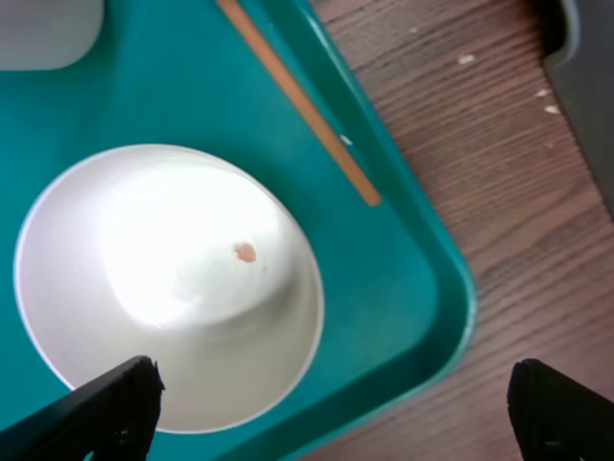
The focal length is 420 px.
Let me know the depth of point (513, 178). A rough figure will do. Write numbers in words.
nineteen centimetres

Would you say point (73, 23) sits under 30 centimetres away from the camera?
yes

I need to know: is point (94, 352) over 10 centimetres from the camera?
yes

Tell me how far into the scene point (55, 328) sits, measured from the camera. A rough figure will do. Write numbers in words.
seventeen centimetres

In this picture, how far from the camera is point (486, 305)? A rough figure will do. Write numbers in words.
twenty centimetres

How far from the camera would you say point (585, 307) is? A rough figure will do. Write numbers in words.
twenty centimetres

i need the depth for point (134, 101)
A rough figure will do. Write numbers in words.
nineteen centimetres

